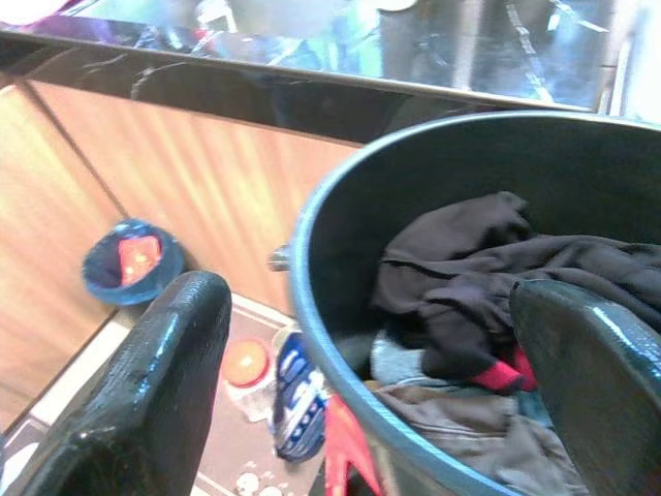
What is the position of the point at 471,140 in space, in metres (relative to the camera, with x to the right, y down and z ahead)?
(0.112, -0.089, 0.343)

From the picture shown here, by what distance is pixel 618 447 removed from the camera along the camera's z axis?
68 mm

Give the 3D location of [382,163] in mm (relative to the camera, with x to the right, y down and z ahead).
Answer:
(37, -67, 330)

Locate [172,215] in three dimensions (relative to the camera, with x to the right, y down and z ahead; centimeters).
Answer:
(-40.5, -8.2, 104.0)

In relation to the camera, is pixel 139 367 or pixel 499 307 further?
pixel 499 307

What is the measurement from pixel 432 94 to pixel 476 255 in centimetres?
21.9

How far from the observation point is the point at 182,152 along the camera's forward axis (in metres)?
0.824

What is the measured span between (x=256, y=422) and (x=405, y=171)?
34.12 inches

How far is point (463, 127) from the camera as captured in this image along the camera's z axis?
1.104 ft

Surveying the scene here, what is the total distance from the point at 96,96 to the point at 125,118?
0.227ft

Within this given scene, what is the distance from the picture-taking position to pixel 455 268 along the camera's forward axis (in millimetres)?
346

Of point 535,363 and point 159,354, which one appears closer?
point 159,354

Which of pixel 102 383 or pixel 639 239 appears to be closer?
pixel 102 383

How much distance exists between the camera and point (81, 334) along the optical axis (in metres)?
1.155

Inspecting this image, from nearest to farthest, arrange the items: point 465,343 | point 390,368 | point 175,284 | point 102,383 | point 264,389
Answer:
point 102,383, point 175,284, point 465,343, point 390,368, point 264,389

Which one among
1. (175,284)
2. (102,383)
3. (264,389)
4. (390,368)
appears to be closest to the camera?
(102,383)

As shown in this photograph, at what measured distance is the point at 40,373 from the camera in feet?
3.572

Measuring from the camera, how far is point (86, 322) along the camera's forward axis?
1.155 m

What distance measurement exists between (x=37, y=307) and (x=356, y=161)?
3.466 ft

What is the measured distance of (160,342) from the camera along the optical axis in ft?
0.224

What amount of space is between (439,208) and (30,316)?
3.535 ft

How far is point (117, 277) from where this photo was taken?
1121 millimetres

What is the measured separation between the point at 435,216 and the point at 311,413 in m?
0.651
